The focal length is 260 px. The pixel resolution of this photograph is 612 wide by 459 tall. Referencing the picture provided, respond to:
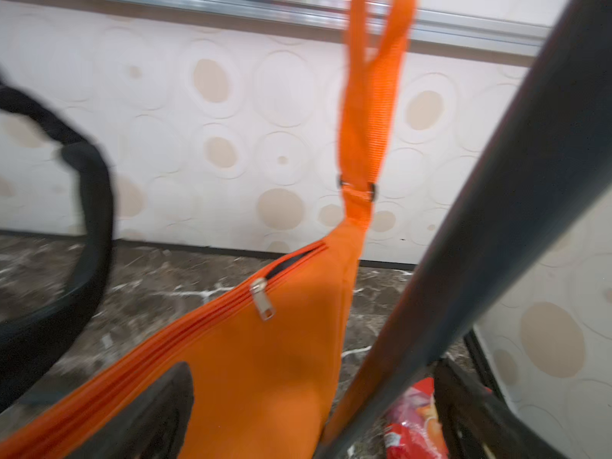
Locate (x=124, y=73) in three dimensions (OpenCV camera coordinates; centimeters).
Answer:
(-27.3, -21.9, 39.0)

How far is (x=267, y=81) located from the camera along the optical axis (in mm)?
390

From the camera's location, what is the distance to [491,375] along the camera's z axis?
482 millimetres

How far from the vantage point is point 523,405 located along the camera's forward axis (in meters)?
0.436

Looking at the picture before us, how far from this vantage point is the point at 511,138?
5.2cm

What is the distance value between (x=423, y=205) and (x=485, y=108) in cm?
19.0

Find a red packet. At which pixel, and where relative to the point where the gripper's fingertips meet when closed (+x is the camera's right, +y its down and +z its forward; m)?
(415,421), offset (0.146, 0.192, 0.249)

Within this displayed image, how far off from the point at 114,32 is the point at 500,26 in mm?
516

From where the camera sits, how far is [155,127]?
0.443 metres

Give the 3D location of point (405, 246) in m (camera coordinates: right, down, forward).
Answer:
(0.238, 0.037, 0.606)

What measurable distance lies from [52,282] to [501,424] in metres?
0.675

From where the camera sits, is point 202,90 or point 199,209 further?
point 199,209

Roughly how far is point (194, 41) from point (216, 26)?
0.125ft

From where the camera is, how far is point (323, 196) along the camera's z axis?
52.7 centimetres

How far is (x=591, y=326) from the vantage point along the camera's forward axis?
347 mm

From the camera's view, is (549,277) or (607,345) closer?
(607,345)

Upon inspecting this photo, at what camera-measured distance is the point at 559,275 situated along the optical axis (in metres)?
0.394

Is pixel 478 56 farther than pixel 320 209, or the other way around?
pixel 320 209
